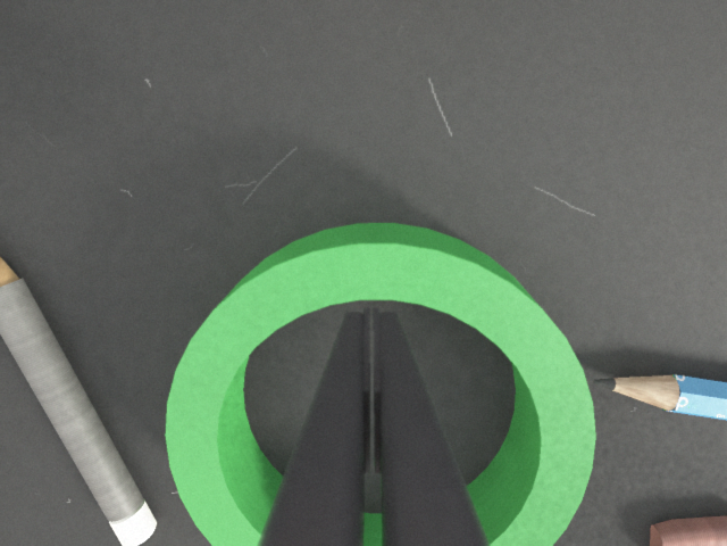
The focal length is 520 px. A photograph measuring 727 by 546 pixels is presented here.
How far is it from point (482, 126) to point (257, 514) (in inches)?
4.42

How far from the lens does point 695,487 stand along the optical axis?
0.15m

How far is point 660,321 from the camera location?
136 mm

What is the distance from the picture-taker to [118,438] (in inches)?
5.95

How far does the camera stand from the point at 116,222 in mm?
133

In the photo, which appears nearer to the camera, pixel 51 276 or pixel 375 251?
pixel 375 251

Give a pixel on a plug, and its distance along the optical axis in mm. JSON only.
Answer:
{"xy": [690, 531], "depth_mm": 145}

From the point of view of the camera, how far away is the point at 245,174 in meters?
0.13

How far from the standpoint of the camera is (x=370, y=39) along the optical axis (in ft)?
0.39

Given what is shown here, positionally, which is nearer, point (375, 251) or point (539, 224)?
point (375, 251)

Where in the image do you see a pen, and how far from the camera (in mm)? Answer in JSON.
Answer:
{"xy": [70, 411], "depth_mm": 139}

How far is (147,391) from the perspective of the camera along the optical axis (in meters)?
0.15

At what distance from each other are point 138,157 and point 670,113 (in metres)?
0.13

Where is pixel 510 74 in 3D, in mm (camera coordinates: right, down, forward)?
(34, -46, 120)

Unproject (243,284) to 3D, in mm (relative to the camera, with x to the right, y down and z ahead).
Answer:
(-26, 3, 111)

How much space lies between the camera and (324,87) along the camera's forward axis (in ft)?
0.40

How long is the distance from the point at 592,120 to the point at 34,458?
0.592 ft

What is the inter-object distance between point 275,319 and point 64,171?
0.07 metres
